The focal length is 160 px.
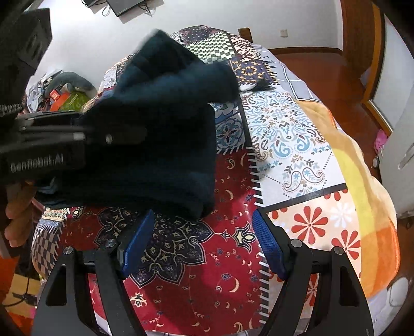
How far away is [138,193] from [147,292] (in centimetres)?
9.0

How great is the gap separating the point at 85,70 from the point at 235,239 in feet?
6.572

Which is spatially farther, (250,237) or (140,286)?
(250,237)

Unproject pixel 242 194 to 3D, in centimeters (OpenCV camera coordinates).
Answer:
(5.2, 3.0, 20.0)

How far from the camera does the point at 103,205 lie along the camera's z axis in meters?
0.146

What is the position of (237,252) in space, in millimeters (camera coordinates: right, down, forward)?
(38, 86, 153)

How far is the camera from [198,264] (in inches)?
5.14

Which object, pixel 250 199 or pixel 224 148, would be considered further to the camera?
pixel 224 148

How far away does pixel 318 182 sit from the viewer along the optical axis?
140 millimetres

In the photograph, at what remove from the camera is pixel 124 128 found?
4.16 inches

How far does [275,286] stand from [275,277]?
0.011 meters

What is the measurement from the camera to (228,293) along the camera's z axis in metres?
0.118

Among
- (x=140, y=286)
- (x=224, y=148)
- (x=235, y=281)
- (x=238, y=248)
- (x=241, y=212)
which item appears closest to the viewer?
(x=140, y=286)

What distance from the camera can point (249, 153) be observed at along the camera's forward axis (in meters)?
0.217

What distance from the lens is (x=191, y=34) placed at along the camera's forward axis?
0.496 m

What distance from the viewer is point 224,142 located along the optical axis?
256 millimetres

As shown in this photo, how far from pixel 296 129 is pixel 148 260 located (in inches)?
9.21
